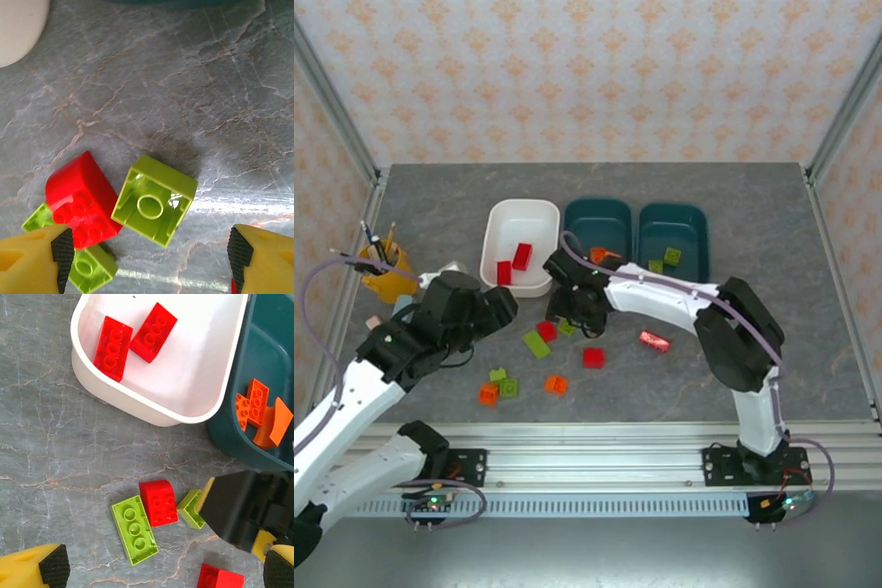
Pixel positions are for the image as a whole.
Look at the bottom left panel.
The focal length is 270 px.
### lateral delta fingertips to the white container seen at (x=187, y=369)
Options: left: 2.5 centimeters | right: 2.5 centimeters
right: 2.5 centimeters

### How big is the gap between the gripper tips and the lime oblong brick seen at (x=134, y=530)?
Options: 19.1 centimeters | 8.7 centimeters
19.1 centimeters

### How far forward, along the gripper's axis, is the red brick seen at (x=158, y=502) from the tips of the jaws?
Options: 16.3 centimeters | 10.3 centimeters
16.3 centimeters

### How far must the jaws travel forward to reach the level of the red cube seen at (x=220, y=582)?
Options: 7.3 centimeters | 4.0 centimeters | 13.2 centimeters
13.2 centimeters

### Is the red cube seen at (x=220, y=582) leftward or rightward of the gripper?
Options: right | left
right

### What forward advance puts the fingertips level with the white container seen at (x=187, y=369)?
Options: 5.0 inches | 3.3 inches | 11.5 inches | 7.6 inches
11.5 inches

